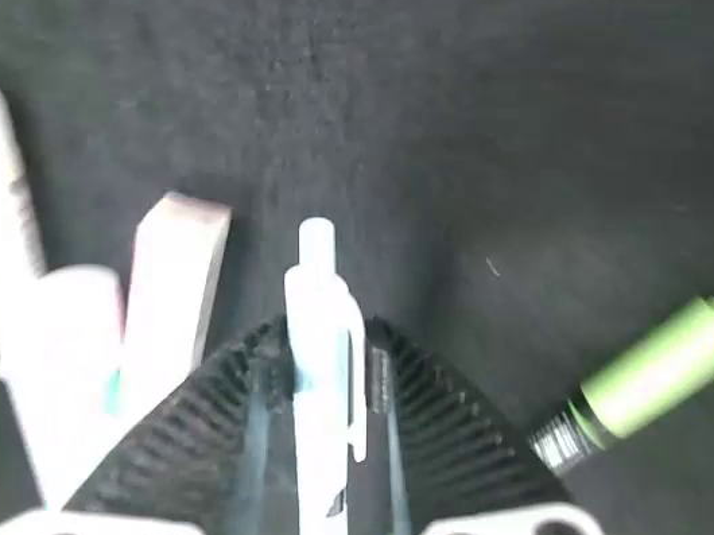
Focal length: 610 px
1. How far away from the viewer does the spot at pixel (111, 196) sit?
The spot at pixel (111, 196) sits about 0.142m away.
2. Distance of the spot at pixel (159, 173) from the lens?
Its depth is about 0.138m.
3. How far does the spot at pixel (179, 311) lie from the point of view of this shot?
The spot at pixel (179, 311) sits about 0.139m away.
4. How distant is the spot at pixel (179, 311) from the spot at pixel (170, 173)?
Roughly 0.031m in a straight line.
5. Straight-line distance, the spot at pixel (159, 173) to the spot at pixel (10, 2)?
Approximately 0.043m.
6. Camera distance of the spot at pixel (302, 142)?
Approximately 0.131m.
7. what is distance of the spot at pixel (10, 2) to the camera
That's 0.120m.
